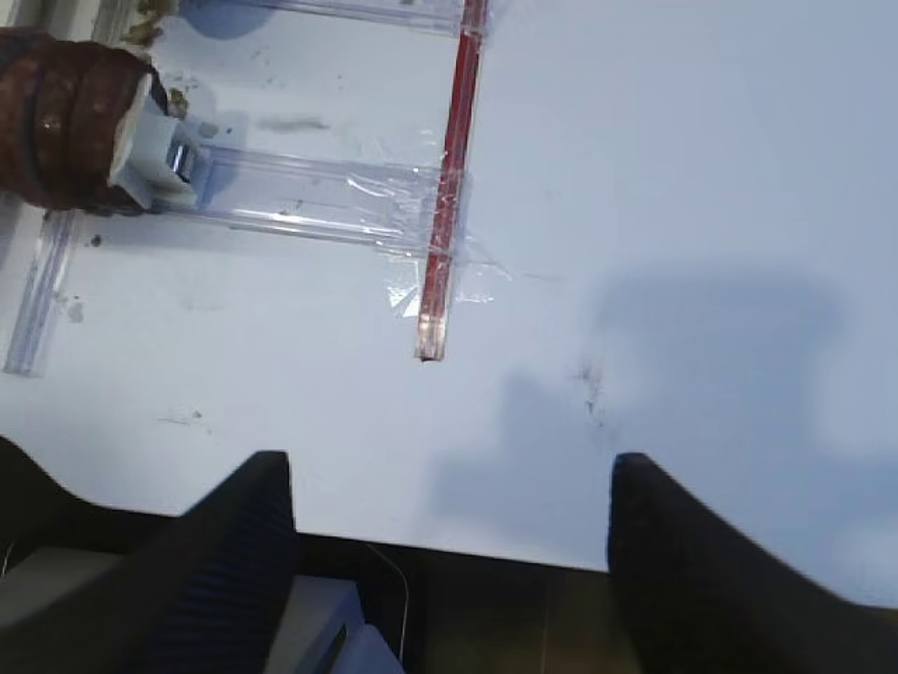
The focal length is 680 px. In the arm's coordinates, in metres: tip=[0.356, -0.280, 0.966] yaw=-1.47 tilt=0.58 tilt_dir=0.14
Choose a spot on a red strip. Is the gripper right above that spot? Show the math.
Red strip: pixel (438, 280)
Going straight down, the gripper lands at: (457, 474)
Gap right in the picture ≈ -0.009 m
Gap up in the picture ≈ 0.083 m
Picture right, in the arm's axes = (cos(yaw), sin(yaw)) = (cos(-1.47), sin(-1.47)) = (0.101, -0.995)
Picture up, in the arm's axes = (-sin(yaw), cos(yaw)) = (0.995, 0.101)
Move = gap right × picture right + gap up × picture up = -0.009 × (0.101, -0.995) + 0.083 × (0.995, 0.101) = (0.082, 0.017) m
Goal = tip + move = (0.356, -0.280) + (0.082, 0.017) = (0.438, -0.263) m
Distance to move = √(0.082² + 0.017²) = 0.084 m
Lined up (within 0.02 m)? 0.084 ≥ 0.02, so no
